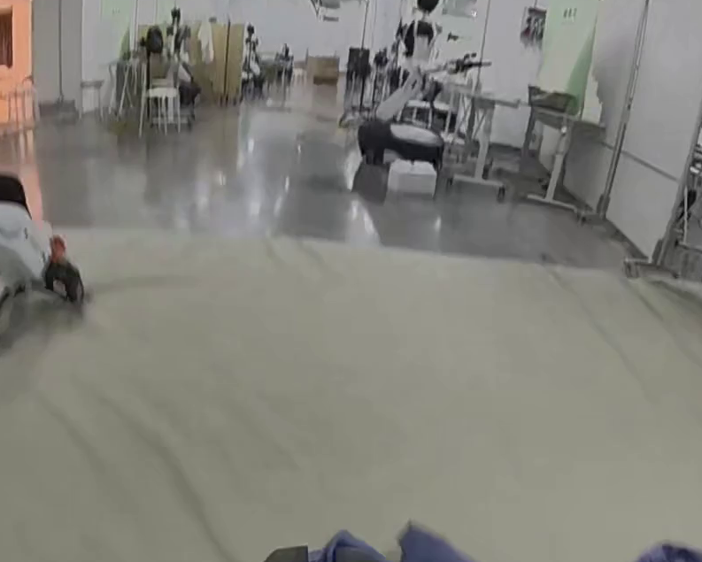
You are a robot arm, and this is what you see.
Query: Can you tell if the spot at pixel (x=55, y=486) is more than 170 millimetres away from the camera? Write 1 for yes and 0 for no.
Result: 1
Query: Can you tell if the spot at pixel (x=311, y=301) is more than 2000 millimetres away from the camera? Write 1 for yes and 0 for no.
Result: 0
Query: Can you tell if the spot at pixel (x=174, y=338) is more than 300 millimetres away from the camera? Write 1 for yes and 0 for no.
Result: 1
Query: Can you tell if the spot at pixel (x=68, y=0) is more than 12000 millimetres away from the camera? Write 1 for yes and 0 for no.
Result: 0
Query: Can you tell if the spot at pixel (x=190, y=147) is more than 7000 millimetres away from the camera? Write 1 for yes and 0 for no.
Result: 0
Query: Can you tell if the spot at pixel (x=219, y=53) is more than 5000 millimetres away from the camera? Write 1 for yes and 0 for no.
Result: 1
